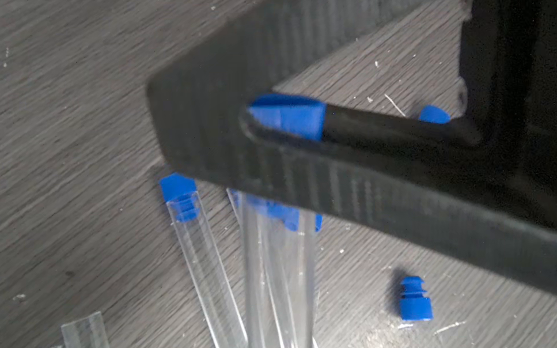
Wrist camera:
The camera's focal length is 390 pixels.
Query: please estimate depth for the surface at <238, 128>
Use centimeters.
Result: Estimated at 6.1 centimeters.
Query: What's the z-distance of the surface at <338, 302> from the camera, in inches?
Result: 7.7 inches.
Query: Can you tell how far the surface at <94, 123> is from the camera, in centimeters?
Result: Its depth is about 18.0 centimeters.
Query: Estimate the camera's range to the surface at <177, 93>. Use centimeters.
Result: That's 6.2 centimeters.
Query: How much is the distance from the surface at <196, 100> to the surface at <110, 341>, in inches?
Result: Best guess: 5.6 inches.
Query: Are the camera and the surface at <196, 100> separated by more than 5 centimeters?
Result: Yes.
